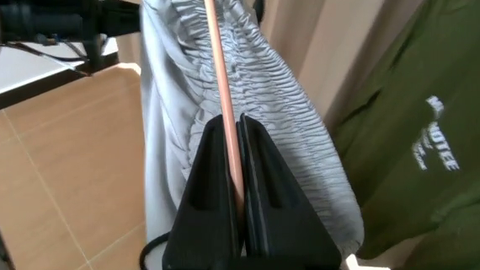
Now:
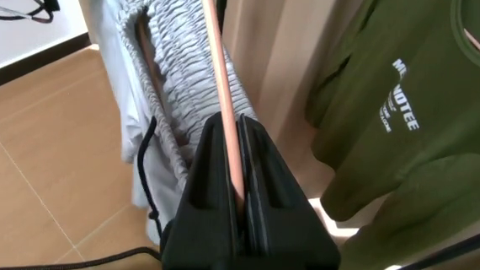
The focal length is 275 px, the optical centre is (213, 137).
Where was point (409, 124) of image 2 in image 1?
[447, 164]
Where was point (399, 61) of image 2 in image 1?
[435, 98]
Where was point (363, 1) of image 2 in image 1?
[396, 36]
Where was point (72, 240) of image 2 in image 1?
[86, 254]
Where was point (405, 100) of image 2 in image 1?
[443, 139]
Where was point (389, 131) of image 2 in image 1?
[424, 169]
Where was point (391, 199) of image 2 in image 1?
[425, 241]
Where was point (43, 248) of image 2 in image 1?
[57, 260]
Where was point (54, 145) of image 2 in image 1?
[77, 157]
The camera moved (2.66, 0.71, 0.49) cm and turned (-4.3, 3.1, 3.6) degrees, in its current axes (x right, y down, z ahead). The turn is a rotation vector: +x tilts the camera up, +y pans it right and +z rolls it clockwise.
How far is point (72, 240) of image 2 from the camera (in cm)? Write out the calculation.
Match in image 1: (86, 254)
Lens distortion: small
Corrected for the turn = (86, 254) rotated by (4.3, -3.1, -3.6) degrees = (79, 241)
Disparity in x = 79 - 72 = 7 px, too small to triangulate
Depth ≈ 108.0 cm
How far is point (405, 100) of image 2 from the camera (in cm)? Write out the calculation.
Match in image 1: (443, 139)
Lens distortion: small
Corrected for the turn = (443, 139) rotated by (4.3, -3.1, -3.6) degrees = (419, 105)
Disparity in x = 419 - 405 = 14 px
Pixels from centre = 419 - 213 = 206 px
Depth = (focal length * move right - pixels from centre * move ahead) / disparity = (275 * 2.66 - 206 * 0.49) / 14 = (731.5 - 100.94) / 14 = 630.56 / 14 = 45.0 cm
